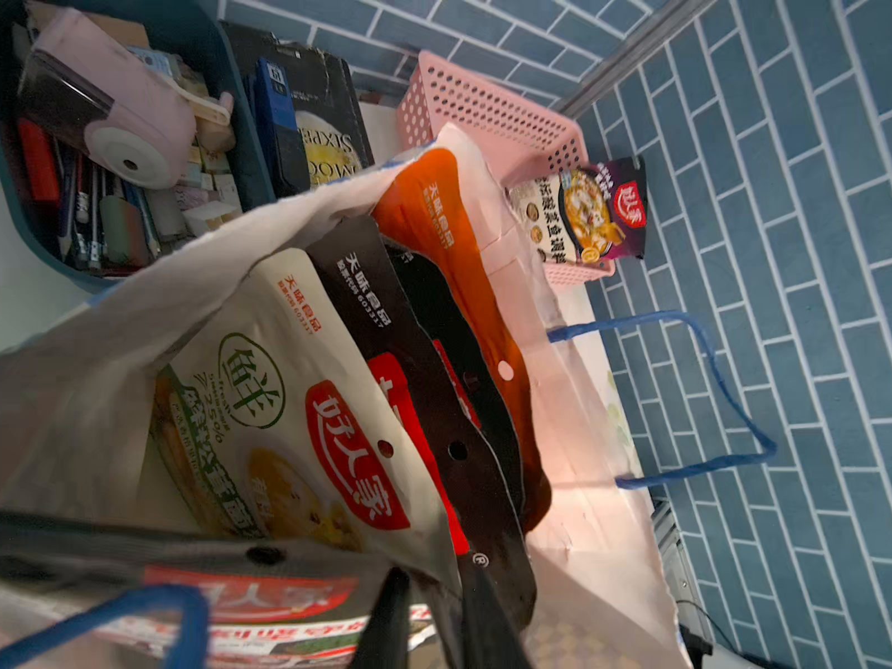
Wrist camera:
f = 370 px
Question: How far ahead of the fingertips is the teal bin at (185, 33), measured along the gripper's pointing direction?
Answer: 34.7 cm

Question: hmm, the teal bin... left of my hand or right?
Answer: left

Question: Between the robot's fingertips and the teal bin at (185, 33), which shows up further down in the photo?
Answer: the robot's fingertips

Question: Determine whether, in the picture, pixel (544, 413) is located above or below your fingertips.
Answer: above

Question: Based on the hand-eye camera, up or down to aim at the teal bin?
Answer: up

